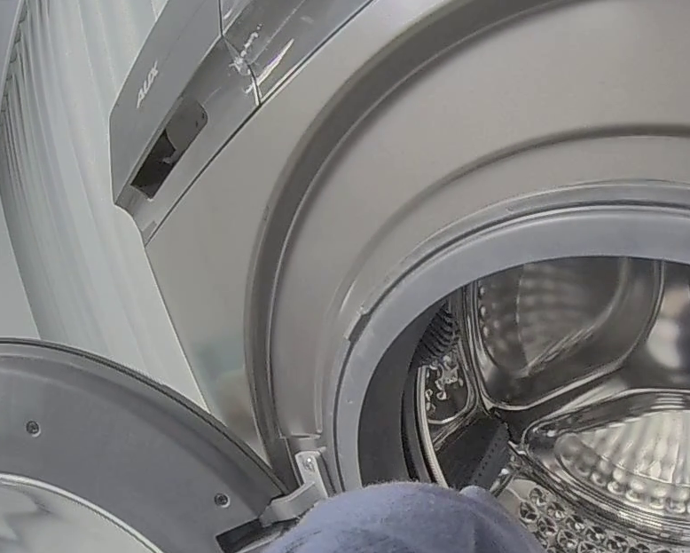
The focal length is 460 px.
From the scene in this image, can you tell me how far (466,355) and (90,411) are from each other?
401 mm

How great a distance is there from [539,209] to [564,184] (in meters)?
0.012

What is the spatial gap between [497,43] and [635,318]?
34.0cm

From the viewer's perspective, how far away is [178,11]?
0.859ft

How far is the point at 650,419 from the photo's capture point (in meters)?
0.390

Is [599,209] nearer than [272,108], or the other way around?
[599,209]

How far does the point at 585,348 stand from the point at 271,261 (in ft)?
1.115

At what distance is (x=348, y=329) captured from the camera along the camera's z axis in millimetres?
222

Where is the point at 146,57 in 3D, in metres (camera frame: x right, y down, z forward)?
(-0.141, -0.152, 0.306)

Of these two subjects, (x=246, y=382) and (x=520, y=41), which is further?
(x=246, y=382)

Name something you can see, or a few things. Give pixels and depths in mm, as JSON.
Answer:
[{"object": "steel drum", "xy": [682, 481], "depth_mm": 359}]

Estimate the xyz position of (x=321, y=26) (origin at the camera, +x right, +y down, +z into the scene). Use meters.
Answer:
(-0.012, -0.102, 0.181)

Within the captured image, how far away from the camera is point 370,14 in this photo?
0.164 metres

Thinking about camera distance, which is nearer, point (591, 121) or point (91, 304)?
point (591, 121)

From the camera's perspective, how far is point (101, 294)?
203.8 cm

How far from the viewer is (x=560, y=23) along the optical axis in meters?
0.125

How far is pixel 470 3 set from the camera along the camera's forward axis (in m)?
0.138

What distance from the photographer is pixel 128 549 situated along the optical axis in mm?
261
